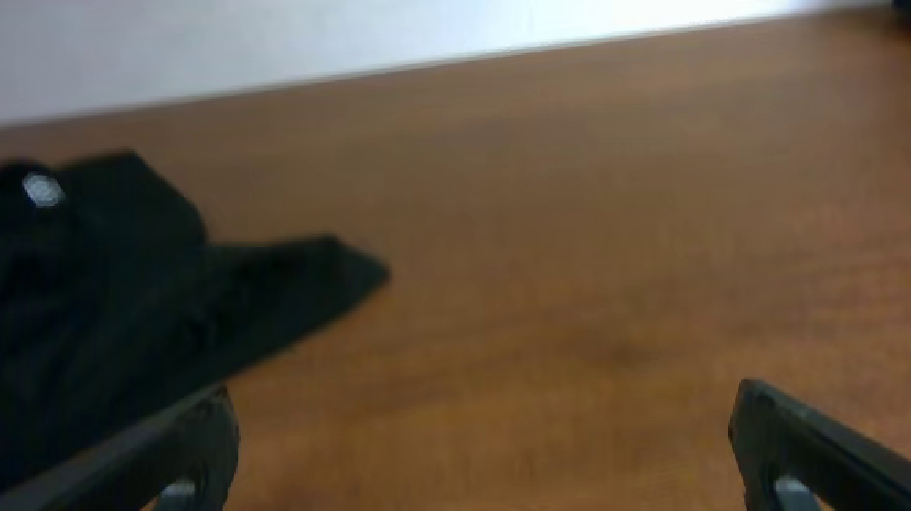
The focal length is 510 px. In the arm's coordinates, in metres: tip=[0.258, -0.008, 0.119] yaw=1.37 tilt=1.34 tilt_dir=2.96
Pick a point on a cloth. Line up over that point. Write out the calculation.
Cloth: pixel (134, 312)
Spot straight below the gripper: below the picture
Gap right in the picture ≈ -0.201 m
Gap up in the picture ≈ 0.130 m
Picture right, in the arm's axes = (cos(yaw), sin(yaw)) = (cos(1.37), sin(1.37)) = (0.199, 0.980)
Picture up, in the arm's axes = (-sin(yaw), cos(yaw)) = (-0.980, 0.199)
Move = gap right × picture right + gap up × picture up = -0.201 × (0.199, 0.980) + 0.130 × (-0.980, 0.199) = (-0.167, -0.171) m
Goal = tip + move = (0.258, -0.008) + (-0.167, -0.171) = (0.091, -0.179) m
Distance to move = √((-0.167)² + (-0.171)²) = 0.239 m
Lined up before the move (within 0.02 m)? 0.239 ≥ 0.02, so no
